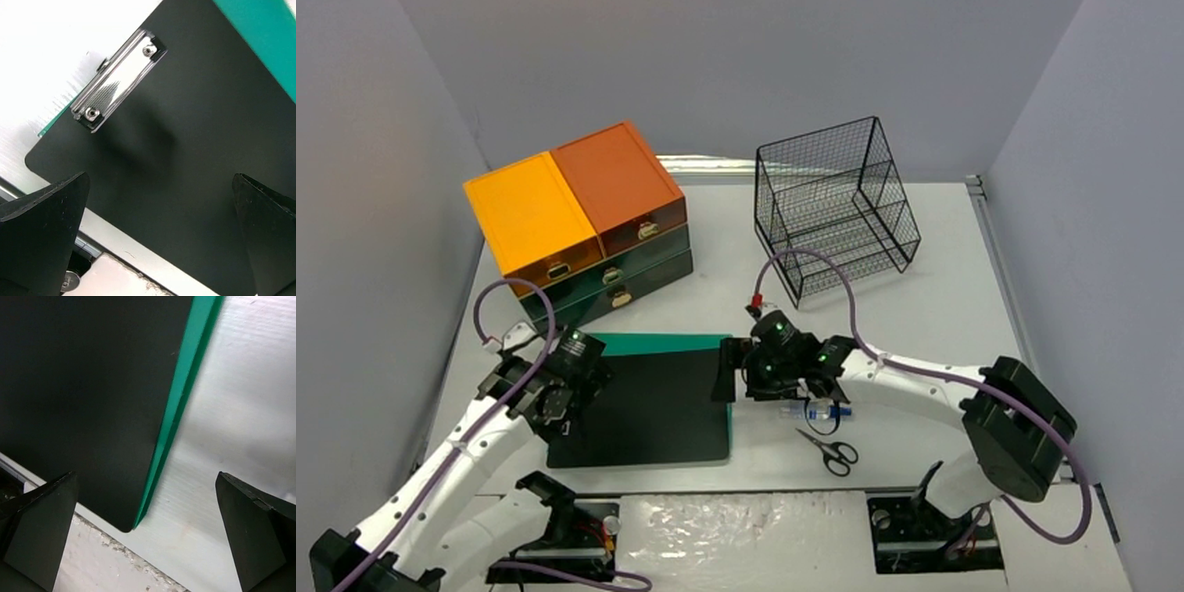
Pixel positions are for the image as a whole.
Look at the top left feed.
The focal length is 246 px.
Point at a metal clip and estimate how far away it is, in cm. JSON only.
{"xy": [117, 80], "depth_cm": 21.2}
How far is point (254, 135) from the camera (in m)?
0.26
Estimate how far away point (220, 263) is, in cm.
28.8
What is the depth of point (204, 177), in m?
0.26
